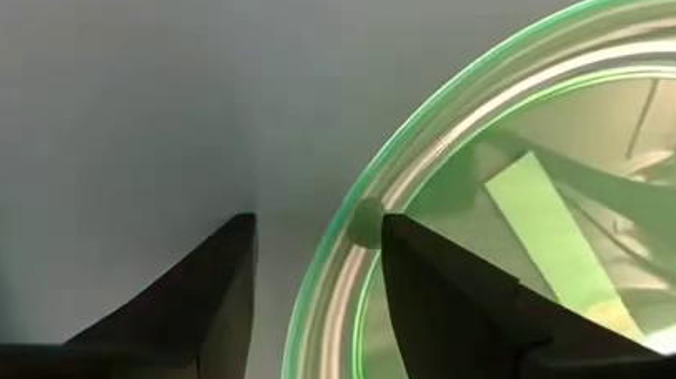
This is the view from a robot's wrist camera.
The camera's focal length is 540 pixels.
[request] how far till the fingertips are even with the translucent green plate located at (561, 203)
Roughly is fine. Tell me briefly.
[reply] About 14 mm.
[request] How far should you strafe to line up with the translucent green plate located at (561, 203)? Roughly is fine. Answer in a sentence.
[reply] It comes to 58 mm right.
